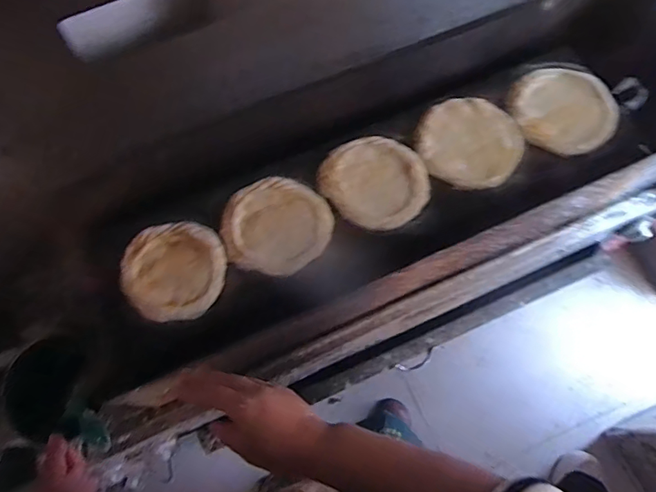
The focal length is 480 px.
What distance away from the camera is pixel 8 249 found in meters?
0.75

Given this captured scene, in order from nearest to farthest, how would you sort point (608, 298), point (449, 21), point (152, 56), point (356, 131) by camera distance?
point (152, 56), point (449, 21), point (356, 131), point (608, 298)

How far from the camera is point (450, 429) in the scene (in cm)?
133.5

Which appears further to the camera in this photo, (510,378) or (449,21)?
(510,378)

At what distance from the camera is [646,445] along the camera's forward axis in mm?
1185

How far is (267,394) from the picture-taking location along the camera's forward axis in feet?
1.42

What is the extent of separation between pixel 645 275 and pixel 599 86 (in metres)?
1.07

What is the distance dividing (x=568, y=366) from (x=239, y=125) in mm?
1196

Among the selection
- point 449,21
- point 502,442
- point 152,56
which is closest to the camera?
point 152,56

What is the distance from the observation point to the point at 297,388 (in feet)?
2.54

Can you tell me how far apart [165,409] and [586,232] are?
71.7 centimetres

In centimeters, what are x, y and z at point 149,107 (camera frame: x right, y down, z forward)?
(-22.5, -17.4, 58.3)

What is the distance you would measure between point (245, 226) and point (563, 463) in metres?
1.15

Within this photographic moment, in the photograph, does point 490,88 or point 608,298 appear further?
point 608,298

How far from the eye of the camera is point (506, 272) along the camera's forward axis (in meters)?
0.79

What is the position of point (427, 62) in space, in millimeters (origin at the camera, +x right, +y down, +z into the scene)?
(143, -266, 709)

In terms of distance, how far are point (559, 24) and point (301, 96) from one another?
44.2 centimetres

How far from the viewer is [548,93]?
0.72 m

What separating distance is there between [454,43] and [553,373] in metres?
1.04

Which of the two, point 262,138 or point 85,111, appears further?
point 262,138

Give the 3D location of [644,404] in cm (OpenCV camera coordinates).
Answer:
(83.4, 41.9, 134.2)

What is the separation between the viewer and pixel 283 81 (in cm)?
63.1

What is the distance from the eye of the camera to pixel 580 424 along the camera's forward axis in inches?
52.81
